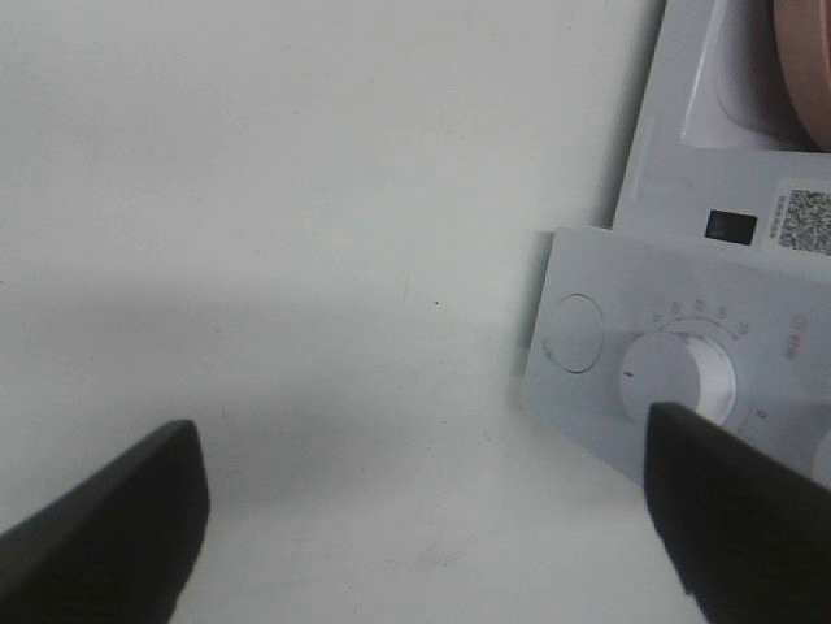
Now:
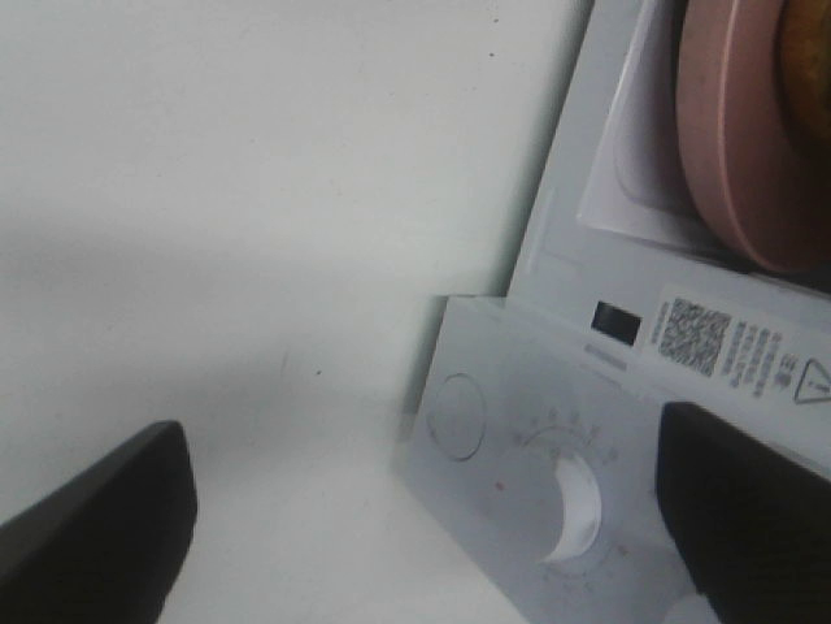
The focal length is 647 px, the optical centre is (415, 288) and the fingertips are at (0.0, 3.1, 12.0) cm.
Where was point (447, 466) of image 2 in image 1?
[567, 379]
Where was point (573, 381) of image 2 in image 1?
[696, 272]
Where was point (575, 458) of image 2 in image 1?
[705, 338]
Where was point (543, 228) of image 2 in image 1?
[645, 157]
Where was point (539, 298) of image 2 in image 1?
[647, 221]
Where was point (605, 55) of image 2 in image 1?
out of view
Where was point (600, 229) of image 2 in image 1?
[704, 148]
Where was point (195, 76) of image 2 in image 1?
out of view
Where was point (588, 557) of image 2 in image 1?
[727, 426]
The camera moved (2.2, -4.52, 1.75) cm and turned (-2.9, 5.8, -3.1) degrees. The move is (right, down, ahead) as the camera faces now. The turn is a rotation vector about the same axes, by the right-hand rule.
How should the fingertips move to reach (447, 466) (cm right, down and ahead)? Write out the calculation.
In image 1: (567, 379)
Lens distortion: small
With the camera's turn undone = (567, 379) rotated by (2.9, -5.8, 3.1) degrees = (494, 351)
Shift in y = 351 − 466 = -115 px
Pixels from centre = 351 − 288 = 63 px
Depth = (focal length × move down − pixels from centre × move ahead) ÷ shift = (647 × (-4.52) − 63 × 1.75) ÷ (-115) = (-2924.44 − 110.25) ÷ (-115) = -3034.69 ÷ (-115) = 26.4 cm
Right of the camera = (x − centre x) × depth ÷ focal length = (447 − 415) × 26.4 ÷ 647 = 1.3 cm
Down from the camera = (y − centre y) × depth ÷ focal length = (466 − 288) × 26.4 ÷ 647 = 7.3 cm
From the fingertips = (right, down, depth) − fingertips = (1.3, 7.3, 26.4) − (0.0, 3.1, 12.0) = (1.3, 4.2, 14.4) cm
Between the fingers? no
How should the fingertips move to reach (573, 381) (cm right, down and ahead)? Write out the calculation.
In image 1: (696, 272)
Lens distortion: small
With the camera's turn undone = (696, 272) rotated by (2.9, -5.8, 3.1) degrees = (623, 253)
Shift in y = 253 − 381 = -128 px
Pixels from centre = 253 − 288 = -35 px
Depth = (focal length × move down − pixels from centre × move ahead) ÷ shift = (647 × (-4.52) − (-35) × 1.75) ÷ (-128) = (-2924.44 − (-61.25)) ÷ (-128) = -2863.19 ÷ (-128) = 22.4 cm
Right of the camera = (x − centre x) × depth ÷ focal length = (573 − 415) × 22.4 ÷ 647 = 5.5 cm
Down from the camera = (y − centre y) × depth ÷ focal length = (381 − 288) × 22.4 ÷ 647 = 3.2 cm
From the fingertips = (right, down, depth) − fingertips = (5.5, 3.2, 22.4) − (0.0, 3.1, 12.0) = (5.5, 0.1, 10.4) cm
Between the fingers? no
